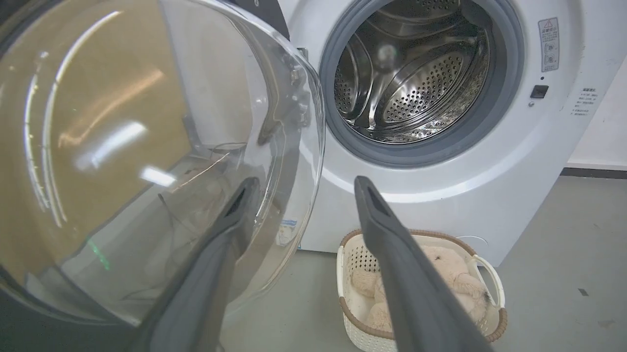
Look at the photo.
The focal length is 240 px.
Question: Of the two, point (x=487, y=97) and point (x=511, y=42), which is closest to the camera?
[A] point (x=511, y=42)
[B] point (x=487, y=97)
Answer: [A]

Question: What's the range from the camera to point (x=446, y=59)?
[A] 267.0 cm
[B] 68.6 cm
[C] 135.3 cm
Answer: [B]

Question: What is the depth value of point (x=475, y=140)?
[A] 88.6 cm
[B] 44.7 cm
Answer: [B]

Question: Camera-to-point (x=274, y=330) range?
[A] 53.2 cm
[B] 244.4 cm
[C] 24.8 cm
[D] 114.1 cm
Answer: [A]

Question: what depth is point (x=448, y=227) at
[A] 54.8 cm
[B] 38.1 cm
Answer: [A]

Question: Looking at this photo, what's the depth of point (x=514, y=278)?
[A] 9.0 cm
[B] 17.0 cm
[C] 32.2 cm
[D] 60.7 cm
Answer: [D]

